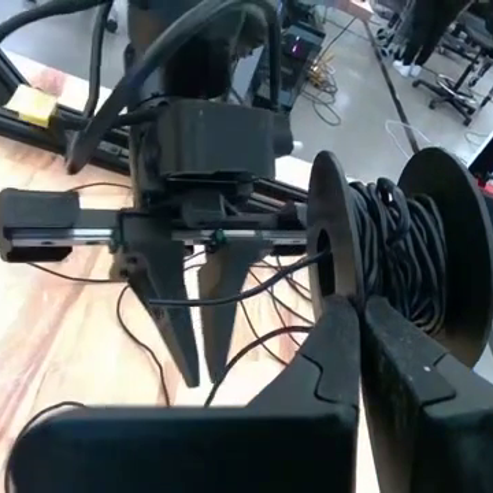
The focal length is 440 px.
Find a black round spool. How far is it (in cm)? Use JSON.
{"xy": [464, 217], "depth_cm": 12.7}
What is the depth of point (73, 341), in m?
0.37
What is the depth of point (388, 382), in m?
0.07
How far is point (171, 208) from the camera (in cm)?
23.5
